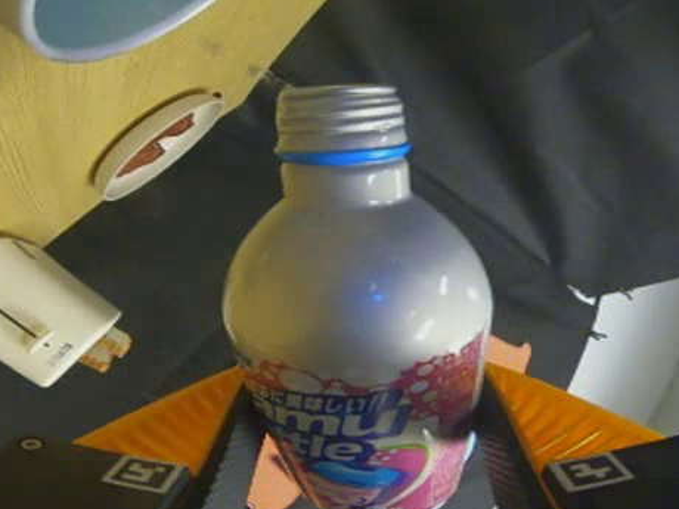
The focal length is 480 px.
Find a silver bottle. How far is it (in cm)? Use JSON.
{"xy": [357, 297], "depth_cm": 9.4}
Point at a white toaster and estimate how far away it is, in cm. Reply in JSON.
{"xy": [25, 310], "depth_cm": 38.7}
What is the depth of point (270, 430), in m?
0.117
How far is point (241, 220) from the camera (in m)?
0.874
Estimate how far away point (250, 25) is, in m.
0.523
